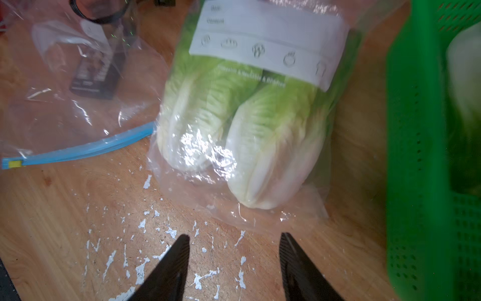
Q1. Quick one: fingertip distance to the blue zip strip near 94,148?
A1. 9.3 in

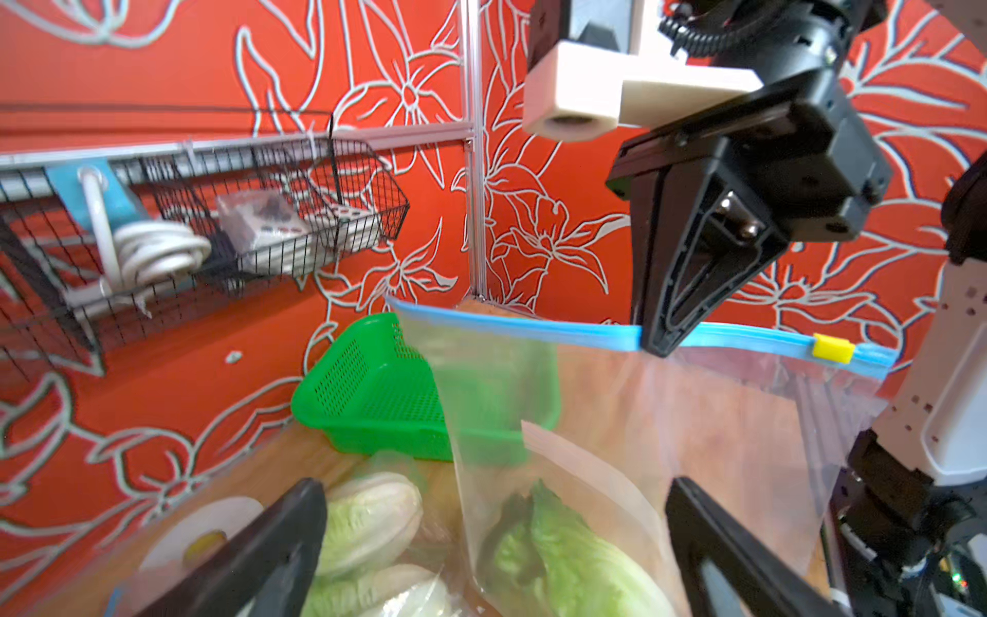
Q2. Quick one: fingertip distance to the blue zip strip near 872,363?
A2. 9.3 in

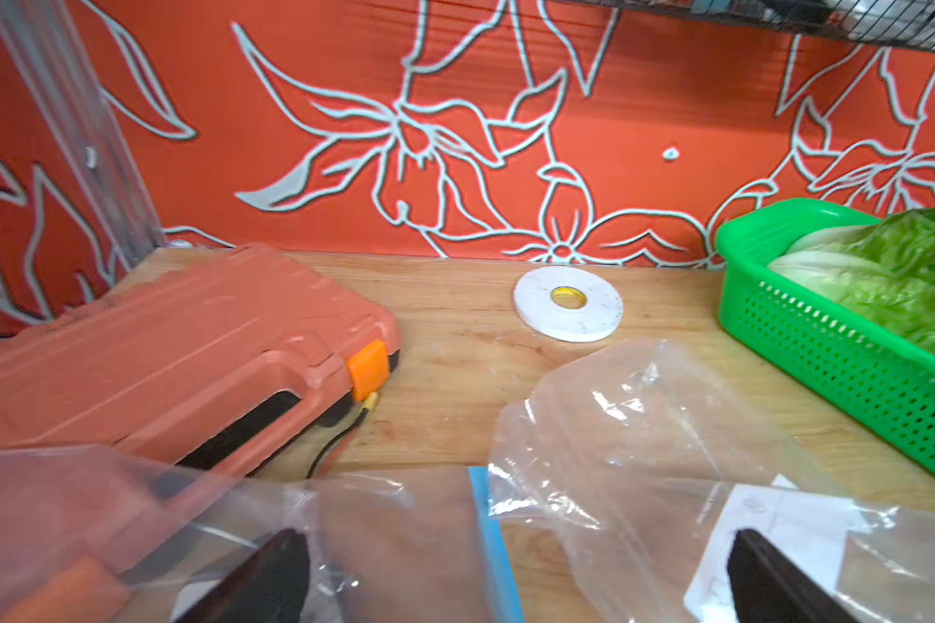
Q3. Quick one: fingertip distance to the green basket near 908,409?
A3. 15.2 in

